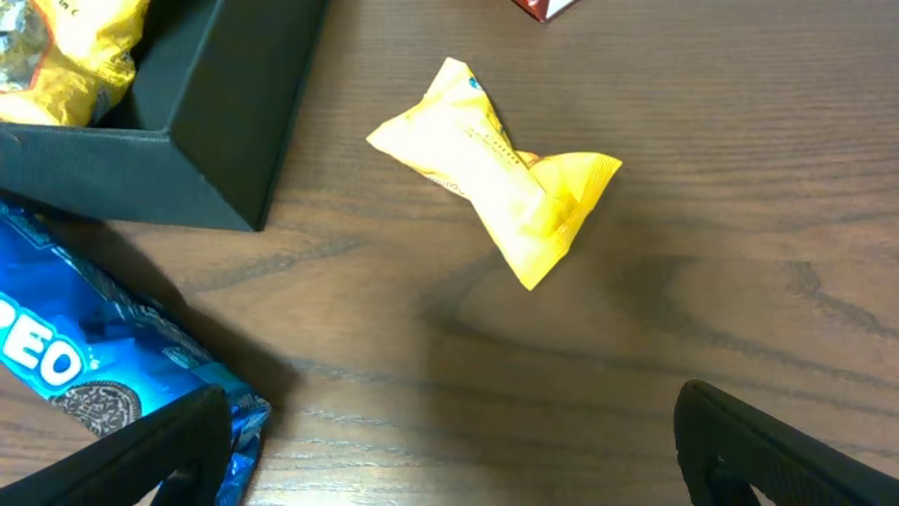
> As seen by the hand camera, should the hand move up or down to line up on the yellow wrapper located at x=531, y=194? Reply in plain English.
As shown by the wrist cam, the gripper reaches the yellow wrapper located at x=531, y=194 in aim by moving up.
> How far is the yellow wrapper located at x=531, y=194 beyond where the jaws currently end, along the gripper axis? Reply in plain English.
Looking down the gripper's axis, the fingertips are behind the yellow wrapper located at x=531, y=194 by 0.107 meters.
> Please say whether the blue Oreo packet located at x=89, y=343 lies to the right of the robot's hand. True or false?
false
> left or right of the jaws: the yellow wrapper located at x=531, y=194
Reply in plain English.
Relative to my fingers, the yellow wrapper located at x=531, y=194 is on my right.
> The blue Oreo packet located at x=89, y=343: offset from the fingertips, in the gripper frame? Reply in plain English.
In the end effector's own frame, reaching the blue Oreo packet located at x=89, y=343 takes a move of 0.132 meters to the left, 0.029 meters down and 0.064 meters forward.
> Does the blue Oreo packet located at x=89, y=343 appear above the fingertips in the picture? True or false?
True.
